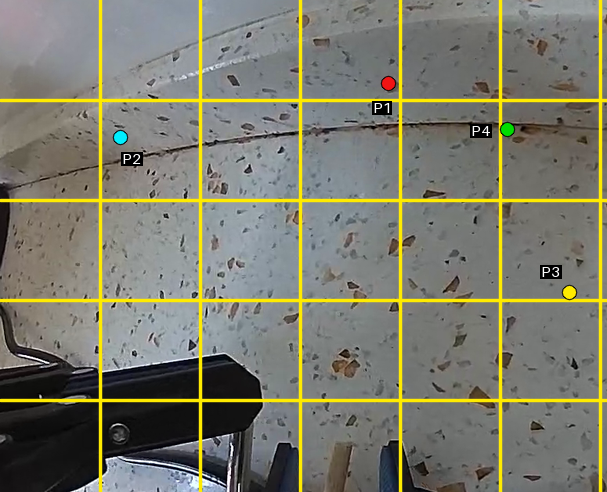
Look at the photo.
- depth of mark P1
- Around 131 mm.
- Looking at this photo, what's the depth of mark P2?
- Around 220 mm.
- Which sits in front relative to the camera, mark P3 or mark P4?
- Mark P3.
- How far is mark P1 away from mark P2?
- Around 143 mm.
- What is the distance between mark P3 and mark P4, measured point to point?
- Around 52 mm.
